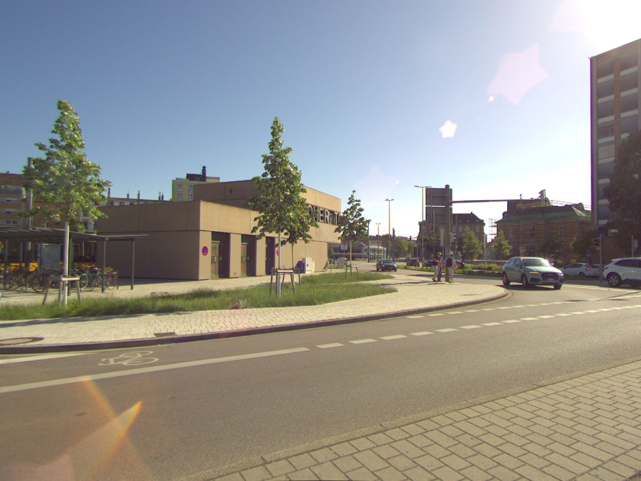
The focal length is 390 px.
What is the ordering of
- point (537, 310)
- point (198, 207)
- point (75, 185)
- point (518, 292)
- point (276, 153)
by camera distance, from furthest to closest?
point (198, 207), point (518, 292), point (276, 153), point (75, 185), point (537, 310)

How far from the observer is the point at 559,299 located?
13.1m

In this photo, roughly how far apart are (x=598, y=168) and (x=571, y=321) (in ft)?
262

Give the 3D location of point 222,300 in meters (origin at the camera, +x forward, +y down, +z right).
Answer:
(11.96, 1.74, -2.96)

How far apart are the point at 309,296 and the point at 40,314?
723 centimetres

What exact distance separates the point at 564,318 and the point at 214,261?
20.5 m

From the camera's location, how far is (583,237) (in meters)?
58.8

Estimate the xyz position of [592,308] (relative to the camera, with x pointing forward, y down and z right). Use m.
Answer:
(10.66, 1.76, 7.40)

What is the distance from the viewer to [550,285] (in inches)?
778

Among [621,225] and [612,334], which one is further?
[621,225]

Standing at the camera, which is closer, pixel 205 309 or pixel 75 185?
pixel 205 309

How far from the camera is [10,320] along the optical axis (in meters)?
9.11

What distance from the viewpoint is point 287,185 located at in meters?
13.7

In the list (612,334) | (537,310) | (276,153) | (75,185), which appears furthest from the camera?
(276,153)

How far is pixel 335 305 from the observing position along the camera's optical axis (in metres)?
11.0

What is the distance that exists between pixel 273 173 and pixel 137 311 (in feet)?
19.6

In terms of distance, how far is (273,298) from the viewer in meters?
12.1

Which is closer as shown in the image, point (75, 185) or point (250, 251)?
point (75, 185)

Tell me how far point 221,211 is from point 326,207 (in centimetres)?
1650

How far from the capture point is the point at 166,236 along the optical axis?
955 inches

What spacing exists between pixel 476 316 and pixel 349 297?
5090 mm

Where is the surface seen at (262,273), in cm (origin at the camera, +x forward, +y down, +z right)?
(2806, 225, -416)

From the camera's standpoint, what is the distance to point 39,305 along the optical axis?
416 inches
